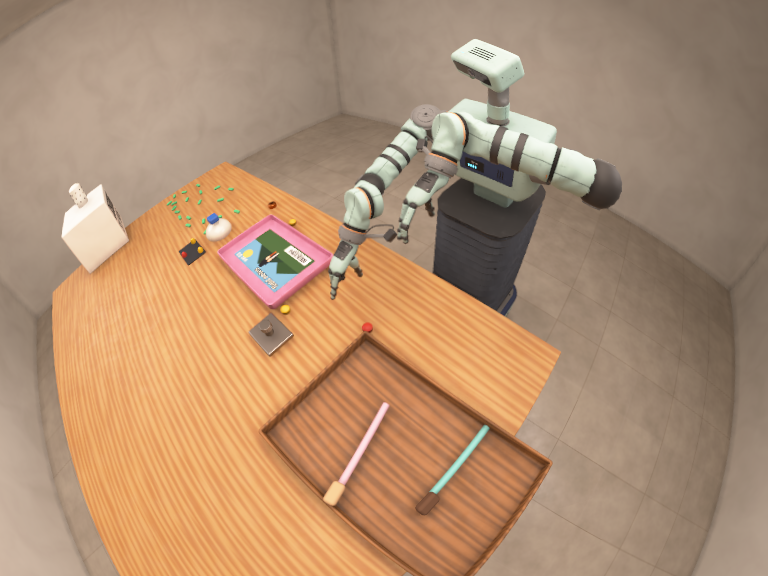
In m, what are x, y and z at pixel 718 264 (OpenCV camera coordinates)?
(3.064, -0.215, 1.643)

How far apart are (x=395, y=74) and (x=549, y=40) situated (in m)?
1.802

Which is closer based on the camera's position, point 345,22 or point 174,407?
point 174,407

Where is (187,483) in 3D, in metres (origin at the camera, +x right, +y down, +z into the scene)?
(-0.477, 0.475, 0.543)

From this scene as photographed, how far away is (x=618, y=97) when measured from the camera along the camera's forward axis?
1.645 m

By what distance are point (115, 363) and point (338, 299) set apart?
2.682ft

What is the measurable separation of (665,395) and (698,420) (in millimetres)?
348

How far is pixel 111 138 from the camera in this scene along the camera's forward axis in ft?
6.129

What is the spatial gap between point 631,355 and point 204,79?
14.011 feet

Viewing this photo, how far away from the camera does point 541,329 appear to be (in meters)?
1.610

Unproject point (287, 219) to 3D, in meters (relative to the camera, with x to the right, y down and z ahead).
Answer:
(-0.373, -0.265, 1.142)

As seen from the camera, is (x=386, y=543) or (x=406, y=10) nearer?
(x=386, y=543)

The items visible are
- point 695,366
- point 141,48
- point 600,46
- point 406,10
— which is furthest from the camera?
point 406,10

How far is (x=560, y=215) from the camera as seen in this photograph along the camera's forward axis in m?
2.265

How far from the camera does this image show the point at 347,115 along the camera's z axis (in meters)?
3.869

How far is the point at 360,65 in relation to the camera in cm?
316.4

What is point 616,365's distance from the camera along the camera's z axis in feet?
4.622

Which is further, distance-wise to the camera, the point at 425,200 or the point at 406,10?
the point at 406,10

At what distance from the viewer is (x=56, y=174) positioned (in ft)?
5.071

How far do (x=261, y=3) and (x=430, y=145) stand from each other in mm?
2544

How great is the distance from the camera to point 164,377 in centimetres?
72.7

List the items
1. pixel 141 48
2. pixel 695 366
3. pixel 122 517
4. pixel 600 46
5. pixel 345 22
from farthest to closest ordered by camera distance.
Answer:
pixel 345 22 > pixel 141 48 > pixel 600 46 > pixel 695 366 > pixel 122 517

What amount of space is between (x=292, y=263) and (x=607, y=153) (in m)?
2.697
